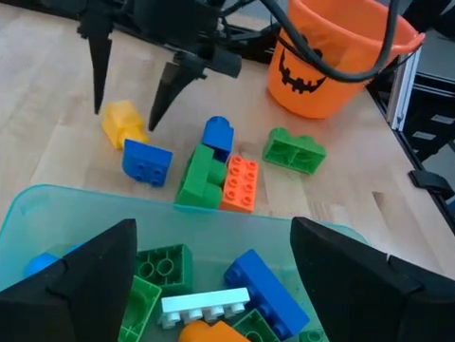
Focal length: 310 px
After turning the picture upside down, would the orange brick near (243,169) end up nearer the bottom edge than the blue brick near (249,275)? Yes.
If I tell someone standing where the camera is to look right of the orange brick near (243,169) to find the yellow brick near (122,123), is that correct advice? No.
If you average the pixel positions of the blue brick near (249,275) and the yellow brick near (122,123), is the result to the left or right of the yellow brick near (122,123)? Right.
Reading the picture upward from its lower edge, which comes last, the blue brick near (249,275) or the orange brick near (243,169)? The orange brick.
